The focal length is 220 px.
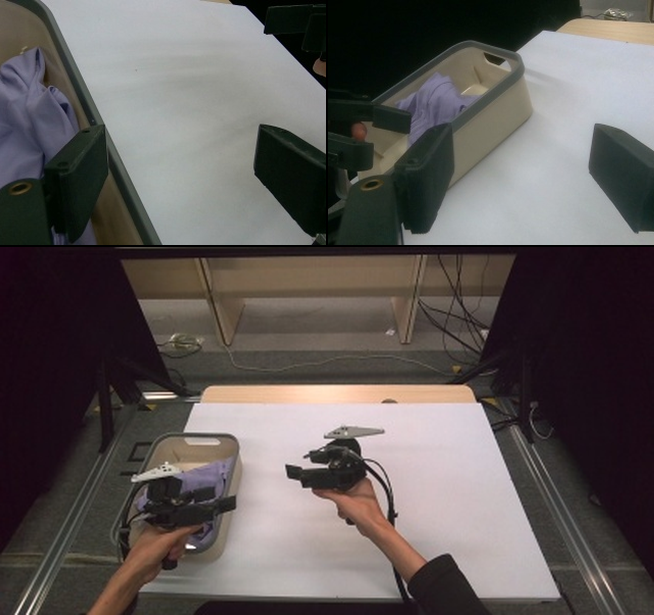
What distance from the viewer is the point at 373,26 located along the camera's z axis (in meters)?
0.739

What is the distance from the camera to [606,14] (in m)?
1.707

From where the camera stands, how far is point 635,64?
0.322 meters

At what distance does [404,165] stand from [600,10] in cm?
222.5

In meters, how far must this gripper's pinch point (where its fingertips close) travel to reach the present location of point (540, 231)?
0.153

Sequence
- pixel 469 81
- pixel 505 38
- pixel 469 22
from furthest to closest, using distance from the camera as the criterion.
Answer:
1. pixel 505 38
2. pixel 469 22
3. pixel 469 81

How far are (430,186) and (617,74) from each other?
341 mm

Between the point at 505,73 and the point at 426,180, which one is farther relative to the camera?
the point at 505,73

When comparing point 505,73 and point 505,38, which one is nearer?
point 505,73

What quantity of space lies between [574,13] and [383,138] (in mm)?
1333

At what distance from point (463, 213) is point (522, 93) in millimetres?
172

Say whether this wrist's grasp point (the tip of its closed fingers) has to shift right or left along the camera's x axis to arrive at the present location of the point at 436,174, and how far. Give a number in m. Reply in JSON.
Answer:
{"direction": "left", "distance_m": 0.032}

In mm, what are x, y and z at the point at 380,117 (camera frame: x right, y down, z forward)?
(-116, -6, 238)

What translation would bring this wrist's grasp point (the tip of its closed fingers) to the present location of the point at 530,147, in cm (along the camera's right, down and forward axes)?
(3.8, 2.7, 18.4)

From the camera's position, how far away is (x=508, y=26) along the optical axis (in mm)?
1152

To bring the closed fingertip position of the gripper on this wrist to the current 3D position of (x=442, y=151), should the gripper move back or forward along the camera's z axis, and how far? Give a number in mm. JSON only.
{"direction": "back", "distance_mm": 30}

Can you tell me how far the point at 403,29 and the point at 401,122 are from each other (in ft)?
2.295

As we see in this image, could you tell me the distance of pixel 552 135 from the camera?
0.294m

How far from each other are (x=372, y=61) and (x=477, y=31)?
486 millimetres

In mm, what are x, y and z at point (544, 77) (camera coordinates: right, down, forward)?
(95, -80, 388)

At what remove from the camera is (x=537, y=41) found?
0.484 m

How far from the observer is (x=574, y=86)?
1.120ft

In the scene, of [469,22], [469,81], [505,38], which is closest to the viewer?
[469,81]

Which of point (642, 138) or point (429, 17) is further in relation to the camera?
point (429, 17)

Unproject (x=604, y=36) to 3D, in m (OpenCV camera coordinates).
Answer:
(0.229, -0.174, 0.433)

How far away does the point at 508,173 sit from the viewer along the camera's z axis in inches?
11.10

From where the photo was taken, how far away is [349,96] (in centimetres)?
24.1
